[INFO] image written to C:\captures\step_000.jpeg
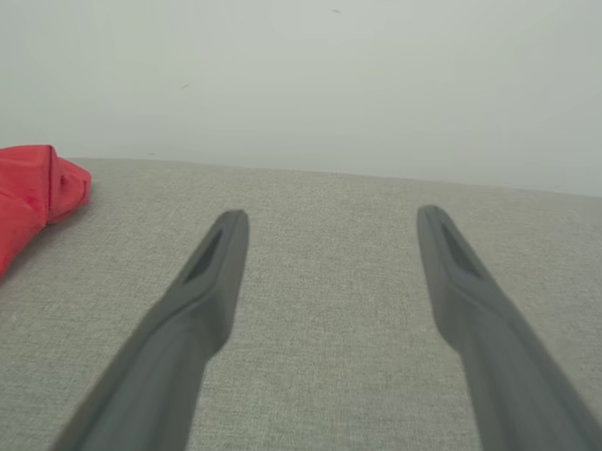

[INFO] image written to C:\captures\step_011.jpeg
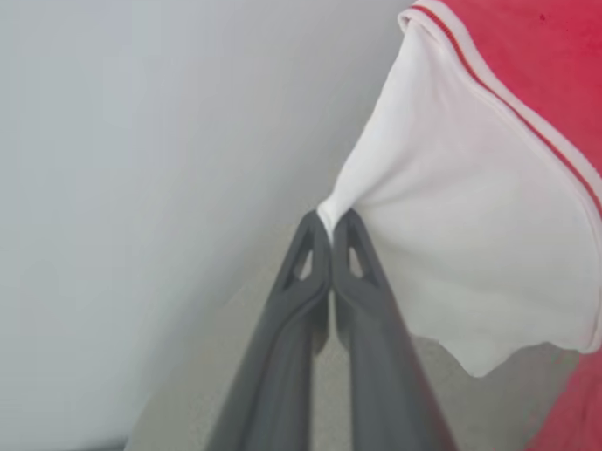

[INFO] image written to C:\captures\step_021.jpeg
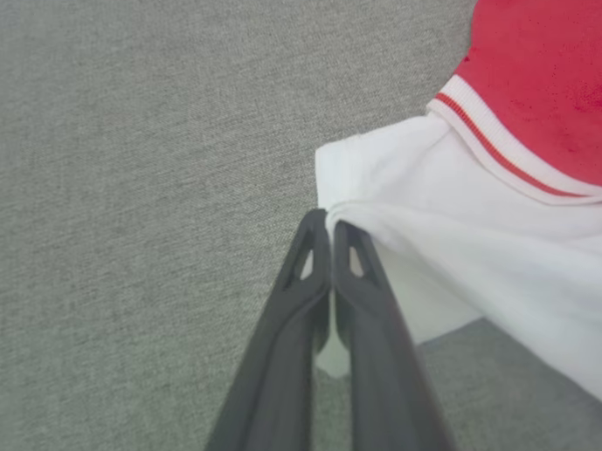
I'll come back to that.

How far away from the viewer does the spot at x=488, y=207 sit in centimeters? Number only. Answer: 13.8
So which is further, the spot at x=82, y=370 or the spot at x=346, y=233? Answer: spot at x=82, y=370
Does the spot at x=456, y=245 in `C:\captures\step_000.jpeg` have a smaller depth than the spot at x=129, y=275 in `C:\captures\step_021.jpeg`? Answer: Yes
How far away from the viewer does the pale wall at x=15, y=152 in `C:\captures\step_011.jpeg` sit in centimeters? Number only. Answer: 41.0
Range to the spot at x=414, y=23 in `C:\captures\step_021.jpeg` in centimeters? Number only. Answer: 17.9
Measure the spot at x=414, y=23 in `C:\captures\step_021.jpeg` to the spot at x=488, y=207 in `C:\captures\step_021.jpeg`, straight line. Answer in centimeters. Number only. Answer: 9.4
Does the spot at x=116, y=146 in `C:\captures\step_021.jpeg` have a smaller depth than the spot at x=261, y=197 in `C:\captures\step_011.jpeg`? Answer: Yes
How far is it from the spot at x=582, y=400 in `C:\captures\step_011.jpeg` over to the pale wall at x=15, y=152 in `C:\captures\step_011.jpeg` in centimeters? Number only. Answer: 48.8
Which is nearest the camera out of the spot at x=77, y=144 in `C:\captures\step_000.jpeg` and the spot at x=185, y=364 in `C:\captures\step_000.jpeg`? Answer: spot at x=185, y=364 in `C:\captures\step_000.jpeg`
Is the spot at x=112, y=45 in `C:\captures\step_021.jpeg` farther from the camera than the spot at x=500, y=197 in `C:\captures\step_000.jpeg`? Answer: No
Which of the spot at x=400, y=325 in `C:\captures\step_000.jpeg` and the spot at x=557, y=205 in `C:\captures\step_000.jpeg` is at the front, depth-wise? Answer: spot at x=400, y=325 in `C:\captures\step_000.jpeg`
